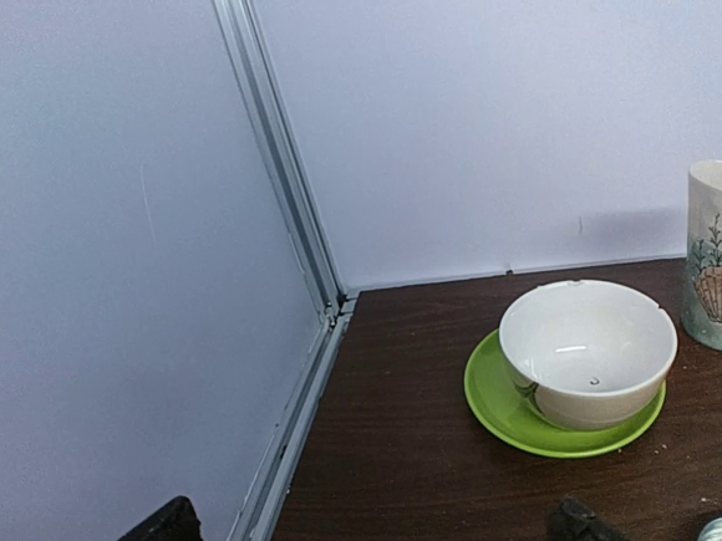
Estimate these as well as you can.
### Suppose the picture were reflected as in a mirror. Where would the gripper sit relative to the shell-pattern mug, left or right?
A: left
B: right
B: right

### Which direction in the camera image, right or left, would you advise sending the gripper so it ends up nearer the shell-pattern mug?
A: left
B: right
B: right

